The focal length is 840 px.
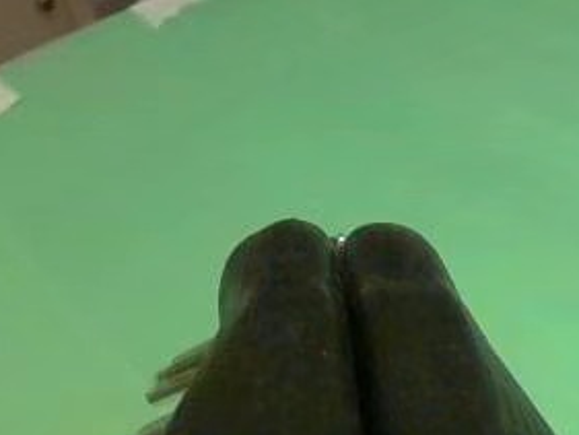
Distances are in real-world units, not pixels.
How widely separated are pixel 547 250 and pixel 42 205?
0.23 m

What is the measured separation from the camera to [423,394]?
0.06 m

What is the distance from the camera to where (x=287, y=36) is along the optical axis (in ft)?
1.56

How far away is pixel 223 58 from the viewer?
466 millimetres

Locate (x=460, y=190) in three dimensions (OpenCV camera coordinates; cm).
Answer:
(7.7, -1.2, 37.8)

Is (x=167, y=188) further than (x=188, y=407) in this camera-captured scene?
Yes

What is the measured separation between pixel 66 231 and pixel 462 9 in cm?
25.5

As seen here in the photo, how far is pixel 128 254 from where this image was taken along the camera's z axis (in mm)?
371

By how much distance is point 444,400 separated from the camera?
0.06 m

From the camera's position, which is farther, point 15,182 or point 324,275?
point 15,182

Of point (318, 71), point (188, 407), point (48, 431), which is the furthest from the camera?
point (318, 71)

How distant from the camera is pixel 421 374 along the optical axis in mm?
66

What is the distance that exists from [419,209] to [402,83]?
9.1 cm

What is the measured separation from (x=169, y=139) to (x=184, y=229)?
66 millimetres

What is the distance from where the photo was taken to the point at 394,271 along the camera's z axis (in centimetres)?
8.0

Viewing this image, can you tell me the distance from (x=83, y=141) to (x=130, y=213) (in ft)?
0.21

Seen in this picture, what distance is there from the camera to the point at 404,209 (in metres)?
0.37

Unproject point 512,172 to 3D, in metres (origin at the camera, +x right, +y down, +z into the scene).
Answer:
(0.101, -0.021, 0.383)

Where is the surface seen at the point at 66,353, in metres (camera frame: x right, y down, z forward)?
(-0.090, 0.055, 0.336)

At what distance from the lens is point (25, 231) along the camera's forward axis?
0.39 meters

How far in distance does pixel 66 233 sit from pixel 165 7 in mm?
187

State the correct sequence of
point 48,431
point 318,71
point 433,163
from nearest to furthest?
point 48,431, point 433,163, point 318,71
